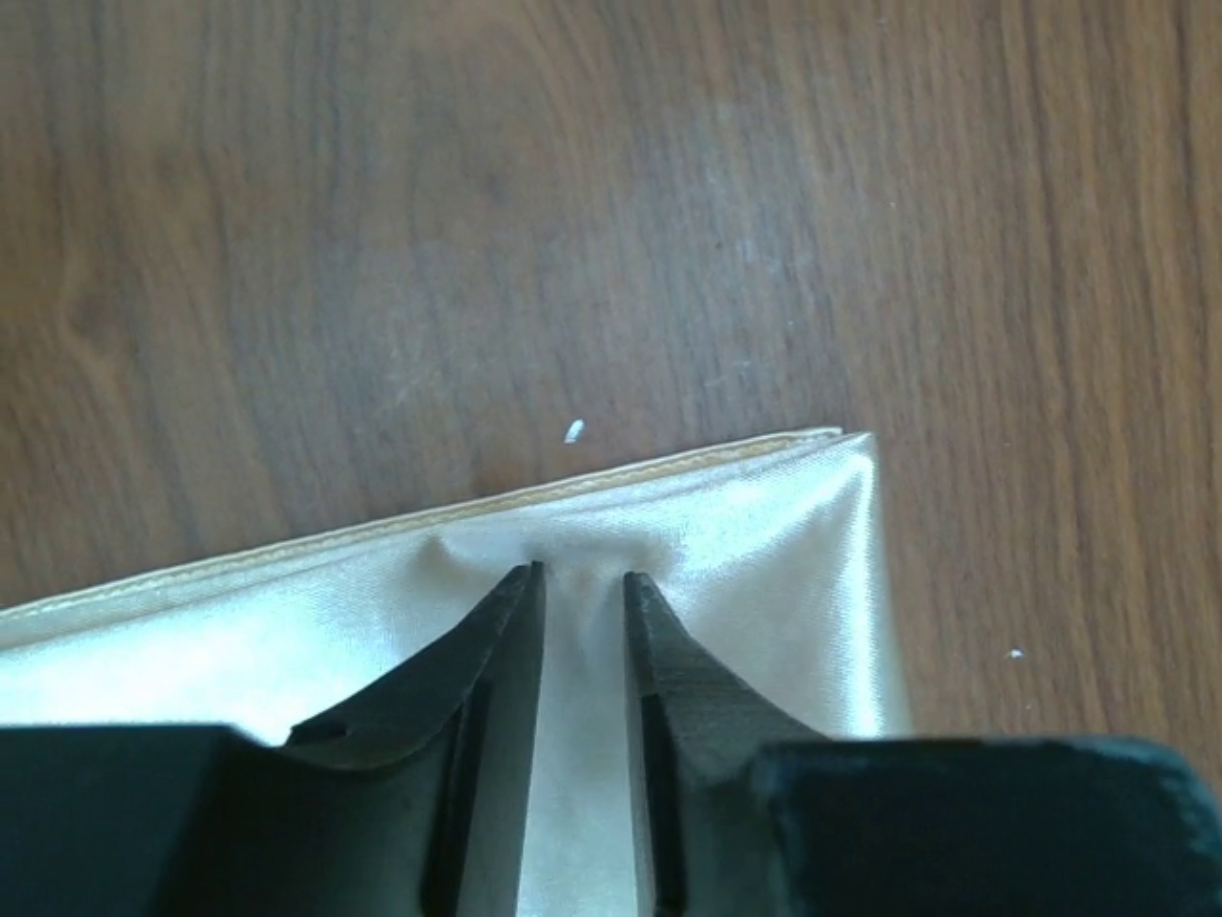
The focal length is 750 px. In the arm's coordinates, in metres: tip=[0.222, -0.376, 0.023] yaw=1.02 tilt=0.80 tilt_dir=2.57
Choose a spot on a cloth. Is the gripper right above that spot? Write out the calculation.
Cloth: at (757, 533)
Going straight down, the gripper lands at: (582, 580)
Gap right in the picture ≈ 0.036 m
Gap up in the picture ≈ 0.009 m
Picture right, in the arm's axes = (cos(yaw), sin(yaw)) = (cos(1.02), sin(1.02)) = (0.523, 0.852)
Picture up, in the arm's axes = (-sin(yaw), cos(yaw)) = (-0.852, 0.523)
Move = gap right × picture right + gap up × picture up = 0.036 × (0.523, 0.852) + 0.009 × (-0.852, 0.523) = (0.011, 0.035) m
Target = tip + move = (0.222, -0.376) + (0.011, 0.035) = (0.233, -0.341) m
Distance to move = √(0.011² + 0.035²) = 0.037 m
Lined up (within 0.02 m)? 0.037 ≥ 0.02, so no
